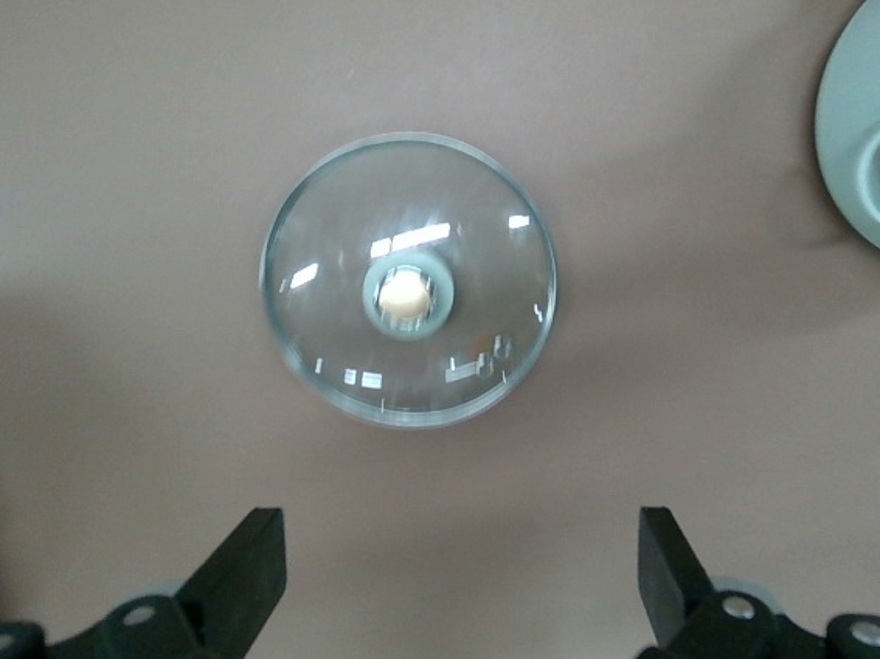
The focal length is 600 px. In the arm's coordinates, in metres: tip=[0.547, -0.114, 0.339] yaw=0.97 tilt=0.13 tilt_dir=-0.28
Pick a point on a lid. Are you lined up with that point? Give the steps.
Lid: pixel (407, 279)
Going straight down, the gripper lands at: (472, 285)
Error right in the image ≈ -0.049 m
Error up in the image ≈ 0.011 m
Image right, in the arm's axes = (cos(yaw), sin(yaw)) = (cos(0.97), sin(0.97)) = (0.565, 0.825)
Image up, in the arm's axes = (-sin(yaw), cos(yaw)) = (-0.825, 0.565)
Move = error right × image right + error up × image up = -0.049 × (0.565, 0.825) + 0.011 × (-0.825, 0.565) = (-0.037, -0.034) m
New position = tip + move = (0.547, -0.114) + (-0.037, -0.034) = (0.510, -0.148) m
Length of the move = √((-0.037)² + (-0.034)²) = 0.050 m
Lined up (within 0.02 m)? 0.050 ≥ 0.02, so no
